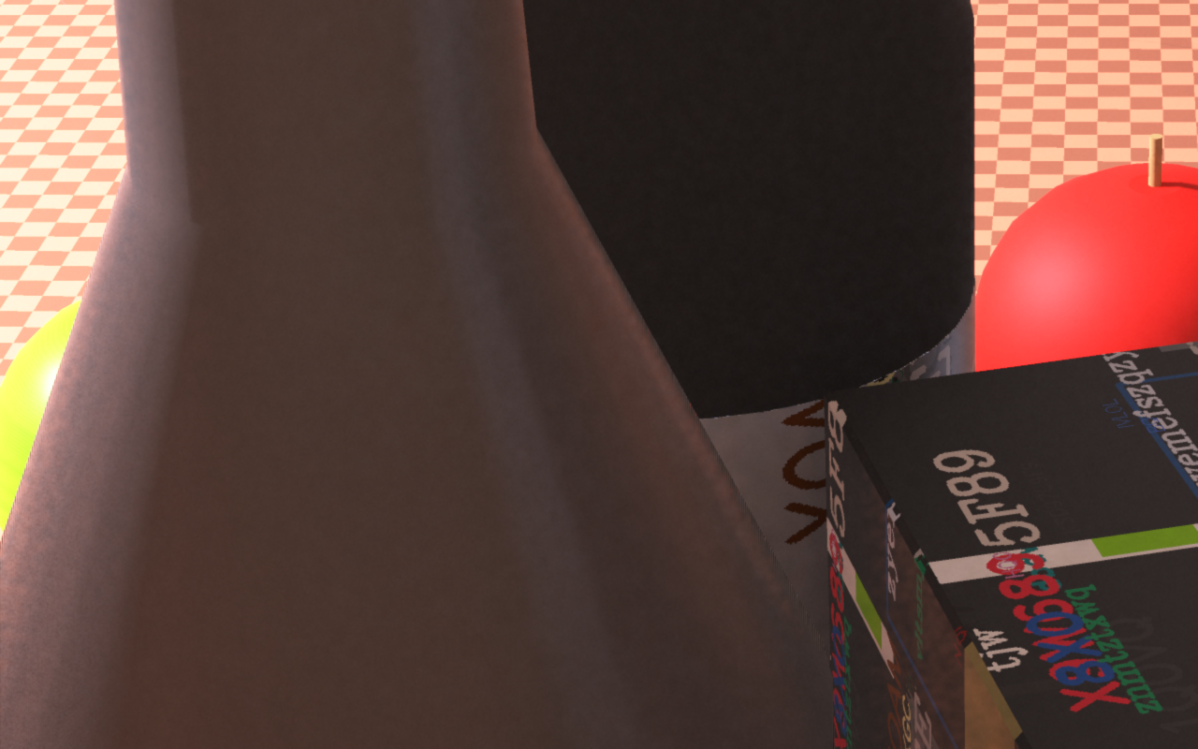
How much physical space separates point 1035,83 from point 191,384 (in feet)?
2.121

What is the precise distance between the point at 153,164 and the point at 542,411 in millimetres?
35

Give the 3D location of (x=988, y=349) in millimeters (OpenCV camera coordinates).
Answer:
(76, -5, 668)

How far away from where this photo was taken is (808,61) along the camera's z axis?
1.296 feet

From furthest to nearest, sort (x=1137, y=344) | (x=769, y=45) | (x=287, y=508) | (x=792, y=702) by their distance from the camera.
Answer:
(x=1137, y=344), (x=769, y=45), (x=792, y=702), (x=287, y=508)

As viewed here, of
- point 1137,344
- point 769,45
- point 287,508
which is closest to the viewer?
point 287,508

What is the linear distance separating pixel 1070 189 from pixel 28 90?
0.347m

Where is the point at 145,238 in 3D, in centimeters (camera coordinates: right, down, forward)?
(-3.4, -1.0, 25.9)

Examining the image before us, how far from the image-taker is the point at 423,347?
254mm

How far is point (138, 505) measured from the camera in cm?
25.9

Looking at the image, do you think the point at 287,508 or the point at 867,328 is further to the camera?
the point at 867,328

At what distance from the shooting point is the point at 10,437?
633 millimetres

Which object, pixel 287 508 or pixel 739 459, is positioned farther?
pixel 739 459

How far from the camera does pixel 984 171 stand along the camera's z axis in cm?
83.4

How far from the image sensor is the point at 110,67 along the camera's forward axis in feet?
3.035

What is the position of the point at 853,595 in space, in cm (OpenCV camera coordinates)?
(2.9, 2.5, 39.1)

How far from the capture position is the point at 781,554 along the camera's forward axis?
0.419m

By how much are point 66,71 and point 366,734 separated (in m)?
0.690

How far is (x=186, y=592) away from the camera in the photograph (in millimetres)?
257

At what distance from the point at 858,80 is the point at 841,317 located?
0.029 metres

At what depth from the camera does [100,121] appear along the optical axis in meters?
0.892

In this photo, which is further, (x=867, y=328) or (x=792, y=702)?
(x=867, y=328)

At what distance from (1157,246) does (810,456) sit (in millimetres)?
251
